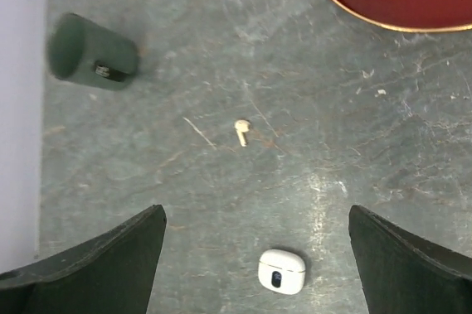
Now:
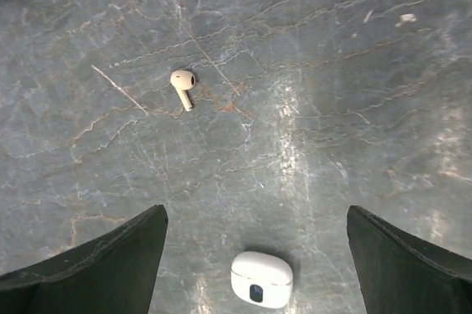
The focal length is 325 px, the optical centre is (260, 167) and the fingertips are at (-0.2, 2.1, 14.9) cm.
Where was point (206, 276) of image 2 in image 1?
[238, 274]
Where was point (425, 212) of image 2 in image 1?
[400, 217]
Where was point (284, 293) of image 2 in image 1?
[298, 280]
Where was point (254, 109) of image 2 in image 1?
[286, 146]
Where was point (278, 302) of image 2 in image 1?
[292, 290]
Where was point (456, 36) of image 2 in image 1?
[410, 102]
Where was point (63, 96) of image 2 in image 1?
[160, 137]
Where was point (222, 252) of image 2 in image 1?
[254, 252]
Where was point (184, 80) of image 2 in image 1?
[243, 125]
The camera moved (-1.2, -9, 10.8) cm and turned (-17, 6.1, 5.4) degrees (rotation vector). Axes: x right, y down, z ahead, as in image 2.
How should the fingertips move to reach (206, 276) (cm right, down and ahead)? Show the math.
Same point in image 1: (238, 274)
Lens distortion: small
Corrected for the turn = (238, 274) rotated by (17, -6.1, -5.4) degrees = (210, 178)
Disparity in y = 178 - 276 = -98 px
Pixels from centre = 178 - 167 = 11 px
Depth = (focal length · move down - pixels from centre · move ahead) / disparity = (325 · (-9) - 11 · 10.8) / (-98) = (-2925 - 118.8) / (-98) = -3043.8 / (-98) = 31.1 cm
Right of the camera = (x - centre x) · depth / focal length = (206 - 260) · 31.1 / 325 = -5.2 cm
Down from the camera = (y - centre y) · depth / focal length = (276 - 167) · 31.1 / 325 = 10.4 cm
Offset = (right, down, depth) - fingertips = (-5.2, 10.4, 31.1) - (-0.2, 2.1, 14.9) = (-5.0, 8.3, 16.2) cm
Is that point where the fingertips would close? no
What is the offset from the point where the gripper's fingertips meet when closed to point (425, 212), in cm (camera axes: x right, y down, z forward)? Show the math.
Same point in image 1: (400, 217)
Lens distortion: small
Corrected for the turn = (400, 217) rotated by (17, -6.1, -5.4) degrees = (360, 108)
Disparity in y = 108 - 212 = -104 px
Pixels from centre = 108 - 167 = -59 px
Depth = (focal length · move down - pixels from centre · move ahead) / disparity = (325 · (-9) - (-59) · 10.8) / (-104) = (-2925 - (-637.2)) / (-104) = -2287.8 / (-104) = 22.0 cm
Right of the camera = (x - centre x) · depth / focal length = (425 - 260) · 22.0 / 325 = 11.2 cm
Down from the camera = (y - centre y) · depth / focal length = (212 - 167) · 22.0 / 325 = 3.0 cm
Offset = (right, down, depth) - fingertips = (11.2, 3.0, 22.0) - (-0.2, 2.1, 14.9) = (11.4, 0.9, 7.1) cm
Is that point where the fingertips would close? no
